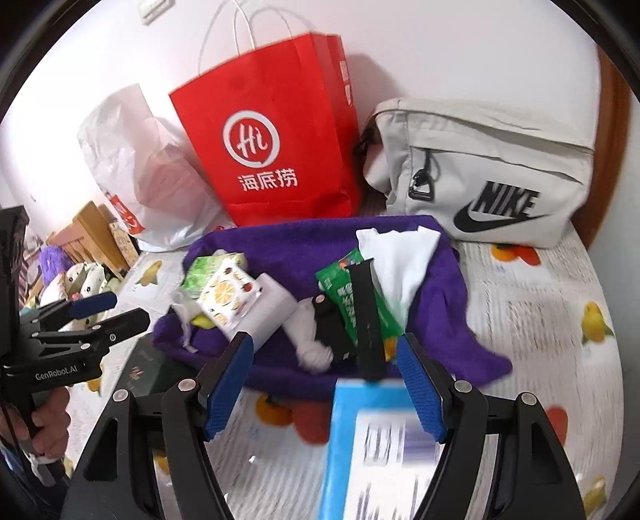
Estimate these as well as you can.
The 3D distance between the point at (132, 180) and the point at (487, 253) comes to 53.1 cm.
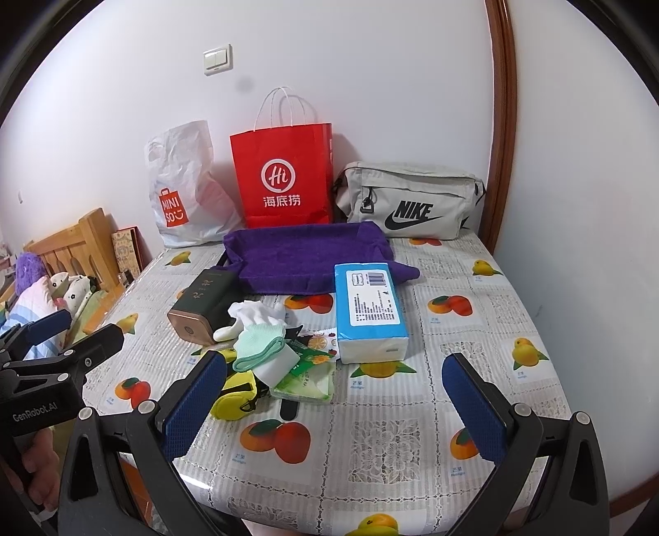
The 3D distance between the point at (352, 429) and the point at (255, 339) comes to 15.4 cm.
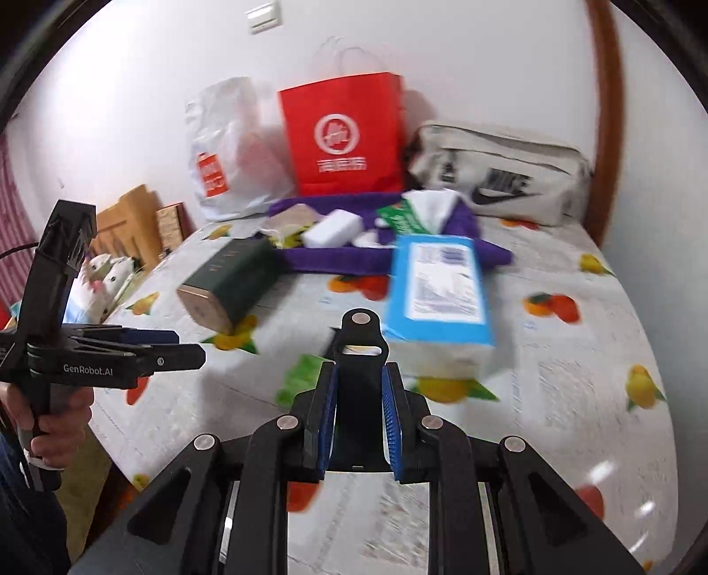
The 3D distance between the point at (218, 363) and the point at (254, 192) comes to 40.3 cm.
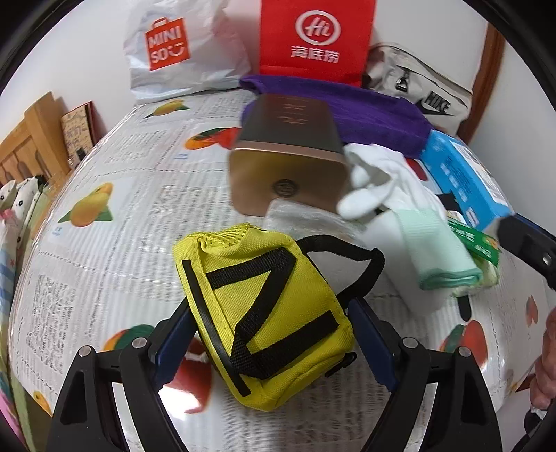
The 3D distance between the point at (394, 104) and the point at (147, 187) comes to 49.0 cm.
